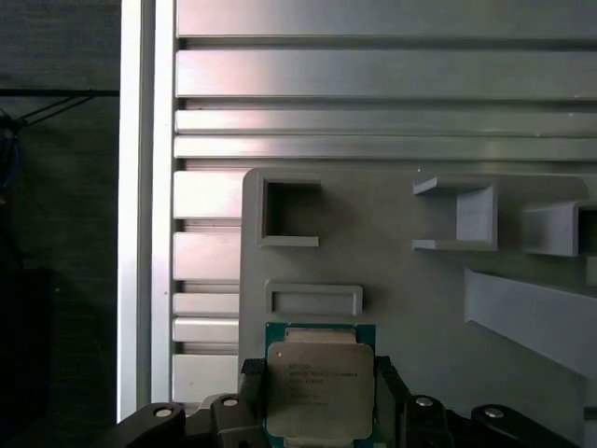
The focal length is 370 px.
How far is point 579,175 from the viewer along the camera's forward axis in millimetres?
237

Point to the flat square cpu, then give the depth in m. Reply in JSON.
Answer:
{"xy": [320, 387], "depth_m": 0.146}

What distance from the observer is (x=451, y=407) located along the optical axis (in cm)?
23.0

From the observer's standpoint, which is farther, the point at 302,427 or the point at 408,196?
the point at 408,196

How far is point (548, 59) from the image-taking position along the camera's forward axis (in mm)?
238

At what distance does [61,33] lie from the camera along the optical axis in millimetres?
1122

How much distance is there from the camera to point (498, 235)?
23.1cm

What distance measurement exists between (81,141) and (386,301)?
1.169m

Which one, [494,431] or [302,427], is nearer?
[494,431]

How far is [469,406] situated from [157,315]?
0.679ft

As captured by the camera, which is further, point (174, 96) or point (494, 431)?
point (174, 96)

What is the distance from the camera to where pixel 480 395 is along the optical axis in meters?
0.230

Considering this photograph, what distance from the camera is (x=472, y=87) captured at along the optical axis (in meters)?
0.239

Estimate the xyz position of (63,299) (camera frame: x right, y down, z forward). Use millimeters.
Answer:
(-695, 213, 1096)

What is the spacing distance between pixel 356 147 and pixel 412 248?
0.243ft

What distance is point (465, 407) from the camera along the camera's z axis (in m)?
0.230

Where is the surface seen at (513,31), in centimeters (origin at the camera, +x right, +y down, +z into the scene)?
(14.2, -12.8, 23.9)

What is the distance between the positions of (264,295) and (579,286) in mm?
199
